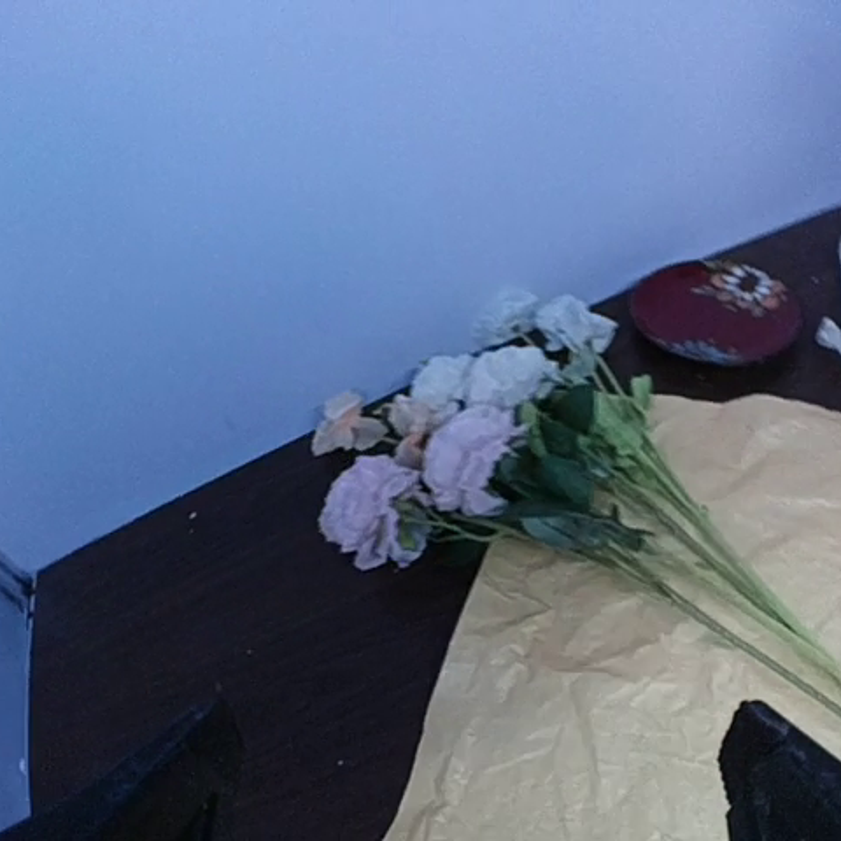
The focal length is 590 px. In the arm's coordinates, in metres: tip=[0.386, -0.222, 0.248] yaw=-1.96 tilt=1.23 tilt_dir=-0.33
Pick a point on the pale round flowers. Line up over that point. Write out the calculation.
Pale round flowers: at (470, 447)
Where the gripper would land: below the picture
Offset right in the picture: about -0.034 m
Offset up in the picture: about 0.226 m
Picture right, in the arm's axes = (cos(yaw), sin(yaw)) = (cos(-1.96), sin(-1.96)) = (-0.379, -0.925)
Picture up, in the arm's axes = (-sin(yaw), cos(yaw)) = (0.925, -0.379)
Move = offset right * picture right + offset up * picture up = -0.034 * (-0.379, -0.925) + 0.226 * (0.925, -0.379) = (0.222, -0.054) m
Target = tip + move = (0.386, -0.222) + (0.222, -0.054) = (0.608, -0.276) m
Length of the move = sqrt(0.222^2 + (-0.054)^2) = 0.228 m
Already lined up (within 0.02 m)? 0.228 >= 0.02, so no
